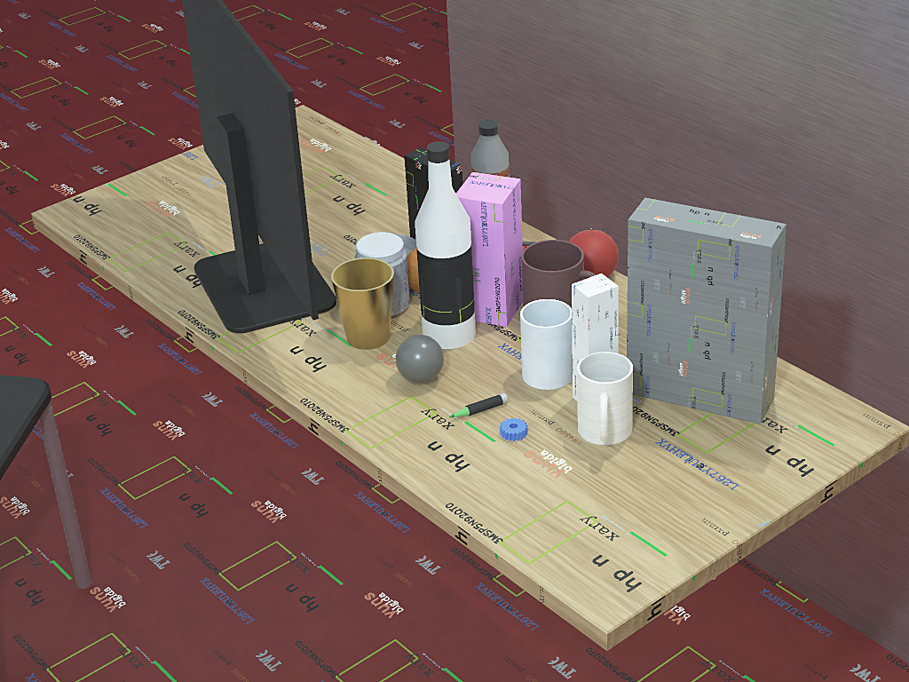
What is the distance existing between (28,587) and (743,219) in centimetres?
171.0

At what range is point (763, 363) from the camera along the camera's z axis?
7.130 ft

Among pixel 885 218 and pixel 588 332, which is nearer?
pixel 588 332

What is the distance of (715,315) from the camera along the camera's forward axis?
2.167 metres

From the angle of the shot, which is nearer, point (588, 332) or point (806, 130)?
point (588, 332)

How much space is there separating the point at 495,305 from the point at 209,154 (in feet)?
1.871

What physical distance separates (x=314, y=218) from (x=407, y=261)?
291 mm

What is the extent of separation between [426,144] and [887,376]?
215.3 centimetres

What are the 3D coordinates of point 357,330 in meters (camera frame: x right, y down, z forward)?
(-0.137, -0.014, 2.395)

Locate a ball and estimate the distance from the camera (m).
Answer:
(419,359), 2.298 m

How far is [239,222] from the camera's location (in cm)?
246.4

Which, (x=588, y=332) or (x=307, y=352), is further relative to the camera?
(x=307, y=352)

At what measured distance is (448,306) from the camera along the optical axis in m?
2.368

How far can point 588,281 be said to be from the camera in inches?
86.46

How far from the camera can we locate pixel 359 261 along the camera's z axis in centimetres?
241.7

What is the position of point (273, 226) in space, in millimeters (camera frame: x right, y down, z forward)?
(-252, -159, 2378)

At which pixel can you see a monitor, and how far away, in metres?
(252,178), 2.428 metres

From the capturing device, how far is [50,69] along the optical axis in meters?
5.153

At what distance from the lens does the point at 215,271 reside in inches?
102.11
